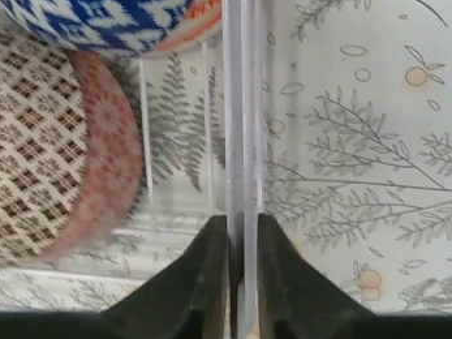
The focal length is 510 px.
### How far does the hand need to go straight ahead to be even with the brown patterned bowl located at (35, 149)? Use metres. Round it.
0.05 metres

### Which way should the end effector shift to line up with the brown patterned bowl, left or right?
left

